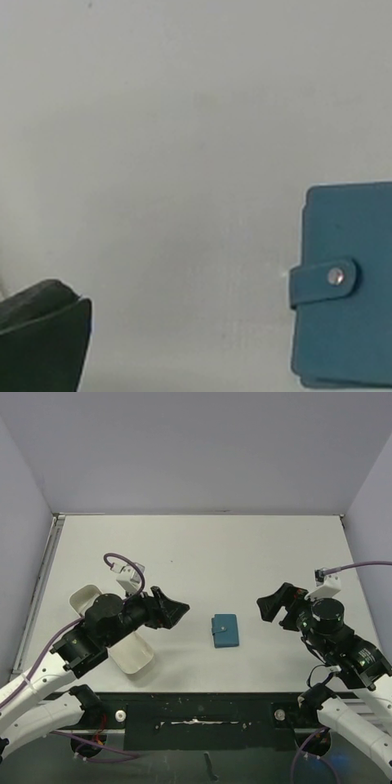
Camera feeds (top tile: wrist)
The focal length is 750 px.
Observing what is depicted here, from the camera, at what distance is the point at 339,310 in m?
0.387

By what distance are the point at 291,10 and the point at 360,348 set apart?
225 mm

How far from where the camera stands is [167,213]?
49.1 centimetres

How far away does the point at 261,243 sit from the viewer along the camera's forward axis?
445 millimetres

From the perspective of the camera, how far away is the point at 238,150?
47.1 cm

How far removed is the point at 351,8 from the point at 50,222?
25.8 cm

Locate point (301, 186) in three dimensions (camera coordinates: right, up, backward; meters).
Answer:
(0.063, 0.005, -0.438)

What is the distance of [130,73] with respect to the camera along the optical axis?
54.5 cm

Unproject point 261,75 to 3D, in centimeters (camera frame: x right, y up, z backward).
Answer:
(4.3, 7.7, -47.8)

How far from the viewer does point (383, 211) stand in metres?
0.387

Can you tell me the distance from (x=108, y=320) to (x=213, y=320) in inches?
3.23

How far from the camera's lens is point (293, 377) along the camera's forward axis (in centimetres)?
41.3

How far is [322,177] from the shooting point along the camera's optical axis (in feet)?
1.418

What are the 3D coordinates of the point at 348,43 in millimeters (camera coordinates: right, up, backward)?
(94, 93, -447)

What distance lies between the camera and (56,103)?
58.1 centimetres
